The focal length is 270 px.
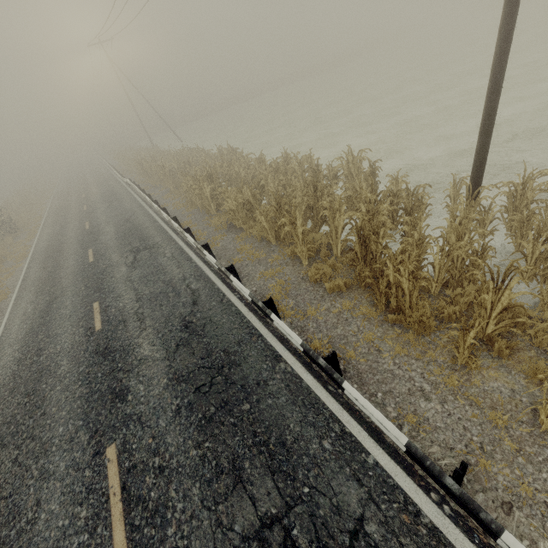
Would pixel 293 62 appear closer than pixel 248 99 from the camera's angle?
No

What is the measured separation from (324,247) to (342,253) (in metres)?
0.57

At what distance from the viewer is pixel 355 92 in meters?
31.5

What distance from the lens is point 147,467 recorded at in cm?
464

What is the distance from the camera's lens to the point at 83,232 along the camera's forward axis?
54.7ft

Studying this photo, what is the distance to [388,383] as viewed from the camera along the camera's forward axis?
15.8 feet

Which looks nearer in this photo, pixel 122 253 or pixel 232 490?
pixel 232 490

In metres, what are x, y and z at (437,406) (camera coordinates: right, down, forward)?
(2.58, 2.09, 4.33)

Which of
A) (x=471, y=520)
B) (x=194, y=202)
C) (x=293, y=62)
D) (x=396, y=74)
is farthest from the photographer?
(x=293, y=62)

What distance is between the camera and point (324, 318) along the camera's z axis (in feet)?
20.9

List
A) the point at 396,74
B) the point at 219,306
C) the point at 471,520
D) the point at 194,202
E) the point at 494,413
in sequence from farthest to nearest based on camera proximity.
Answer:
the point at 396,74 → the point at 194,202 → the point at 219,306 → the point at 494,413 → the point at 471,520

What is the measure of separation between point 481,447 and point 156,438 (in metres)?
5.21

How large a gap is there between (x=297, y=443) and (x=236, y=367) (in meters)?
1.98

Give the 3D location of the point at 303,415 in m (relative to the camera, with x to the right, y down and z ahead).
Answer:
(0.50, 2.40, 4.64)

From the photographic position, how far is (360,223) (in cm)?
651

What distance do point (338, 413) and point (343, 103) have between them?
32.0 m

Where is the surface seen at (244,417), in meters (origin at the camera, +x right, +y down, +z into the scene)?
(-0.53, 2.55, 4.88)

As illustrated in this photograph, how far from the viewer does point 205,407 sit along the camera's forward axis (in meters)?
5.23

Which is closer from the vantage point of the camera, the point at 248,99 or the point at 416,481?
the point at 416,481

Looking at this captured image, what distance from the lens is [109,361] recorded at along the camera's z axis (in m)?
6.98

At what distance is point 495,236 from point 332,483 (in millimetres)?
7250

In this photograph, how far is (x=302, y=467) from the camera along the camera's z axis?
4039mm
